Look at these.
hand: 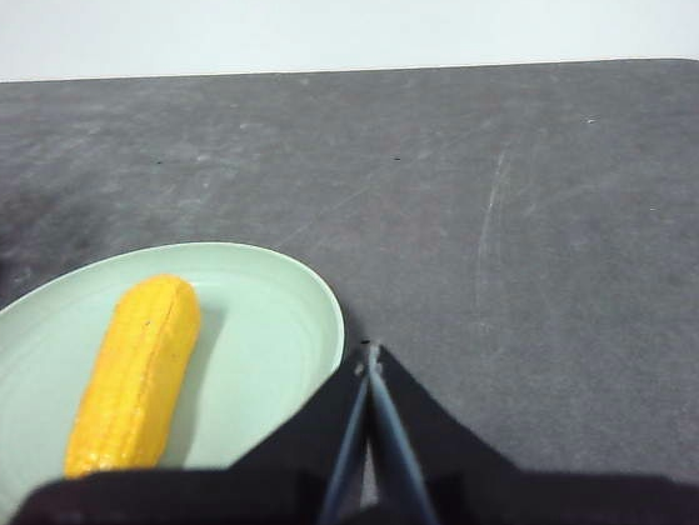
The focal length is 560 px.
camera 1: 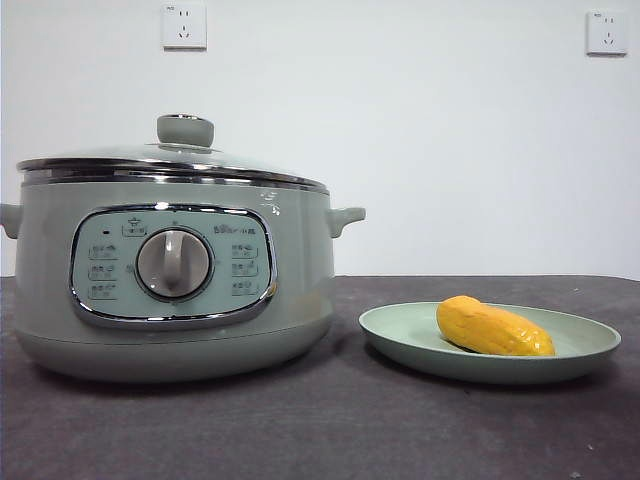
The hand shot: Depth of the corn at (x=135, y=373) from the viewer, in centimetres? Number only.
25.4
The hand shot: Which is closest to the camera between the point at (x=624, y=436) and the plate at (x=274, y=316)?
point at (x=624, y=436)
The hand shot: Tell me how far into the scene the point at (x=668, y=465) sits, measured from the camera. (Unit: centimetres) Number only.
23.6
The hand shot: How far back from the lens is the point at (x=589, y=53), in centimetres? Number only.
70.6
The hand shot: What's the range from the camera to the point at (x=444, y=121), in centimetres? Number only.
57.6
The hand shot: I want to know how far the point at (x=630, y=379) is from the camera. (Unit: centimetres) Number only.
27.6
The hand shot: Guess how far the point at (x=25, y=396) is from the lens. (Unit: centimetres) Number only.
29.7
